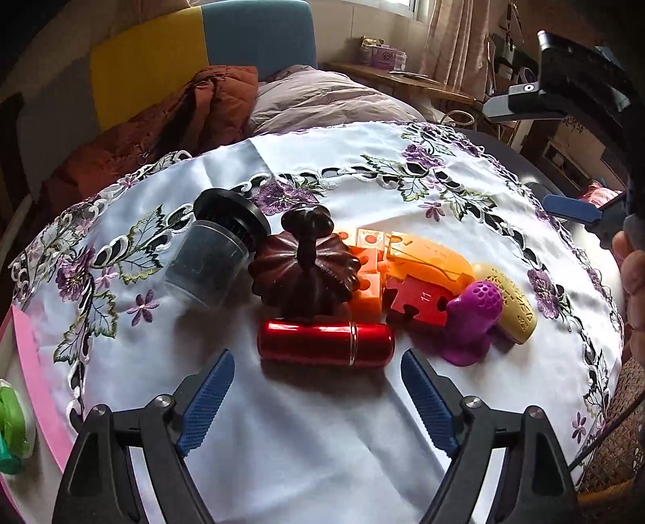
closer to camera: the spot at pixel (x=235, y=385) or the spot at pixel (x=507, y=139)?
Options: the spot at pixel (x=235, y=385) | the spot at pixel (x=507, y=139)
the spot at pixel (x=235, y=385)
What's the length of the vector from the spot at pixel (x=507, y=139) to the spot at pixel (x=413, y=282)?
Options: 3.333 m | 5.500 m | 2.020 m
2.020 m
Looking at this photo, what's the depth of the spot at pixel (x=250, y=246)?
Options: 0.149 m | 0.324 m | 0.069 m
0.149 m
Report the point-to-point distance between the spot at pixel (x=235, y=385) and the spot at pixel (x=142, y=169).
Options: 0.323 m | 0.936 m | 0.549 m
0.323 m
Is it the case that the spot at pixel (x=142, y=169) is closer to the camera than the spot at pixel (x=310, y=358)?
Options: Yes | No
No
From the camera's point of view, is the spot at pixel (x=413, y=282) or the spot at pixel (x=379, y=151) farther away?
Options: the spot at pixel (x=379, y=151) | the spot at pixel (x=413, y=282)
the spot at pixel (x=379, y=151)
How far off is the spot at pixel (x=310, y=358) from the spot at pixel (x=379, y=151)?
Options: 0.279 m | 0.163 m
0.279 m
